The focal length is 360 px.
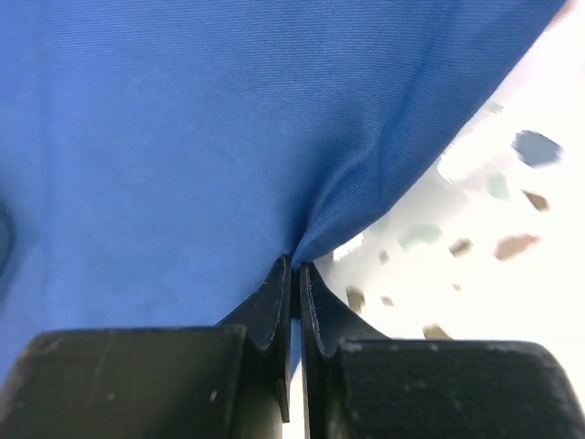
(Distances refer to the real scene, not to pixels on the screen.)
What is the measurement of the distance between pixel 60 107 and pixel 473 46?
189 mm

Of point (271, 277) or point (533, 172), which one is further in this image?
point (533, 172)

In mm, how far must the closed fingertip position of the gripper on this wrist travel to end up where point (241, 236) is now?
44

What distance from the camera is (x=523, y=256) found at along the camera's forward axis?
16.0cm

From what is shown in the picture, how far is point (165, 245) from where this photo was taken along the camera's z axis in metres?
0.20

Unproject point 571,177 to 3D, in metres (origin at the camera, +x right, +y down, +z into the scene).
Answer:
(0.110, -0.019, 0.144)

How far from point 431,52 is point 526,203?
75mm

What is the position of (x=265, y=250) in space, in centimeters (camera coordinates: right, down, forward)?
(-1.7, 1.2, 17.8)

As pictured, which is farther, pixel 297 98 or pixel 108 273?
pixel 108 273

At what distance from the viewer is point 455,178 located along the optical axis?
0.506 ft

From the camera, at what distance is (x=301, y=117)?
153 mm

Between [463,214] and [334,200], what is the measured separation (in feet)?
0.19

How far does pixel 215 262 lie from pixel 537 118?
0.16m

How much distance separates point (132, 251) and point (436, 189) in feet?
0.54

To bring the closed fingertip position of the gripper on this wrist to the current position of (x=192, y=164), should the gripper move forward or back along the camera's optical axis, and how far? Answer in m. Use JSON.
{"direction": "forward", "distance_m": 0.026}

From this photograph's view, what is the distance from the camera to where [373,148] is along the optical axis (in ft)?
0.50

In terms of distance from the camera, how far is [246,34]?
146 mm

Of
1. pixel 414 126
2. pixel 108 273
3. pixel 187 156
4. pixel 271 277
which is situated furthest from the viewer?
pixel 108 273

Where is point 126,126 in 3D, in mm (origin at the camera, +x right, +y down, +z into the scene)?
(-85, -48, 175)

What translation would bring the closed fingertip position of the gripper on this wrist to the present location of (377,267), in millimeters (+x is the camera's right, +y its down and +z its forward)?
(40, 3, 30)

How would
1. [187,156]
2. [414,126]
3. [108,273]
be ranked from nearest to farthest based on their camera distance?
[414,126] < [187,156] < [108,273]

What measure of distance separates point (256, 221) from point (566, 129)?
135 millimetres

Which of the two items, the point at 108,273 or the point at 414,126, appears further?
the point at 108,273

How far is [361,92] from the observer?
0.14 metres

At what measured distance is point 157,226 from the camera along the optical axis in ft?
0.63

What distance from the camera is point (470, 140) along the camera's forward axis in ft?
0.48

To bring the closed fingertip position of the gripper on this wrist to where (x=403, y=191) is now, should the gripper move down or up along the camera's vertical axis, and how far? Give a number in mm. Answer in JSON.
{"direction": "up", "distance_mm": 32}
